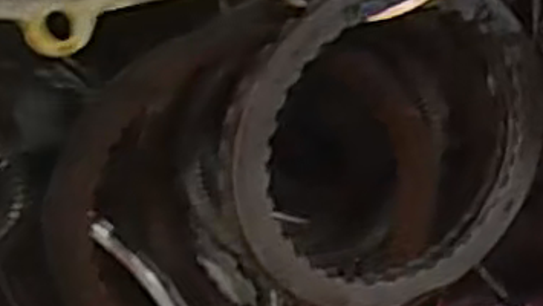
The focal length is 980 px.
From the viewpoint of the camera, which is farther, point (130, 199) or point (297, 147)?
point (297, 147)

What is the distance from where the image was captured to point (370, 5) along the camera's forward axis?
44.7 cm

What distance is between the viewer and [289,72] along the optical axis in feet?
1.444

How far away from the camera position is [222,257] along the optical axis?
51.5 centimetres

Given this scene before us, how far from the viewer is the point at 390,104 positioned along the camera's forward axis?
0.503 meters

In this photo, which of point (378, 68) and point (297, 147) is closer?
point (378, 68)

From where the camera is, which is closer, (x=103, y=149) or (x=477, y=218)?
(x=103, y=149)

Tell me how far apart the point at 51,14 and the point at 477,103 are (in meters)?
0.271

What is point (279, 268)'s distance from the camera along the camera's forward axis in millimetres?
466

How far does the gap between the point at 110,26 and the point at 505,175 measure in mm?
224

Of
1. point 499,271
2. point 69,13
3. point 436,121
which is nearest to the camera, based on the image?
point 69,13

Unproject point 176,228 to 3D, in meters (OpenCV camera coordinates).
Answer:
(-0.048, 0.039, 0.505)

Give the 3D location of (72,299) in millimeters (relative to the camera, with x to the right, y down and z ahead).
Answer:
(-94, 70, 472)

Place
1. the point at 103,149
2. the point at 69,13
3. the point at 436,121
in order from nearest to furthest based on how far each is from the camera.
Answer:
the point at 69,13 < the point at 103,149 < the point at 436,121

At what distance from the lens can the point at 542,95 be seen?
502mm

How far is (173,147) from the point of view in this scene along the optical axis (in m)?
0.487

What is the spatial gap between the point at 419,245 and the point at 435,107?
0.074 m

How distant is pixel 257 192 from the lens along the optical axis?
0.454 metres

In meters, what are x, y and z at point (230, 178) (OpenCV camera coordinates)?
(-0.019, 0.012, 0.449)

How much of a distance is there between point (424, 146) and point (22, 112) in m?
0.211

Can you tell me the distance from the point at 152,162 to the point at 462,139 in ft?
0.540

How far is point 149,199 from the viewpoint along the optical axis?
49.6cm

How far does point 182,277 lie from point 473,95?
181 mm
